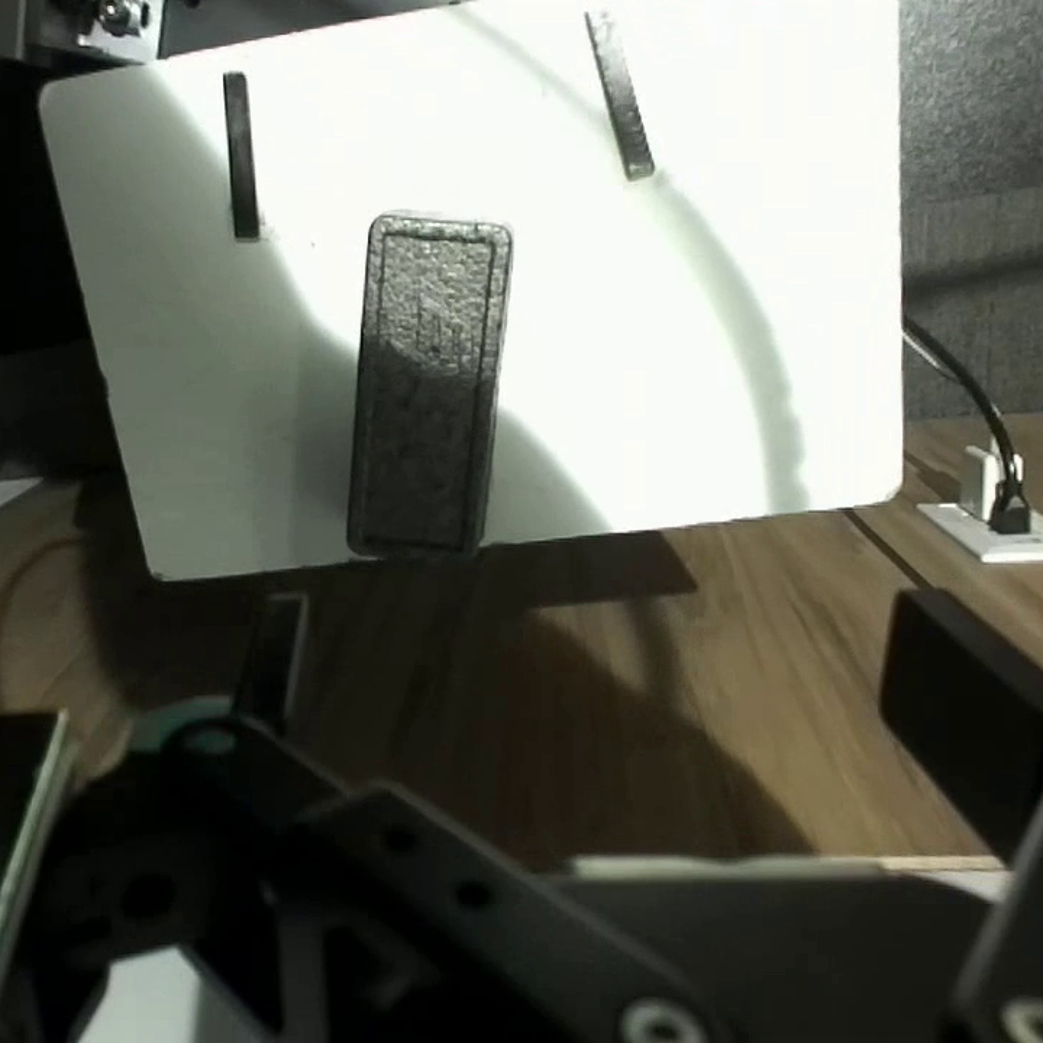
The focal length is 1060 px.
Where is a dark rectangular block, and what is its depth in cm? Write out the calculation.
Position in the image: (429, 386)
Edge pixels: (414, 556), (442, 219)
Span in pixels = sqrt((442 - 414)**2 + (556 - 219)**2) = 338 px
True span ~ 12.2 cm
Distance from the camera = focal length * true span / span in pixels = 1060 * 12.2 / 338 = 38.3 cm
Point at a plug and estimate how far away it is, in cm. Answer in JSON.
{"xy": [1011, 510], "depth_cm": 87.2}
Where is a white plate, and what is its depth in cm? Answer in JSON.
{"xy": [688, 378], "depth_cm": 39.1}
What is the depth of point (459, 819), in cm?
52.7
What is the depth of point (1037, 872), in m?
0.086
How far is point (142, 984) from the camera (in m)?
0.423
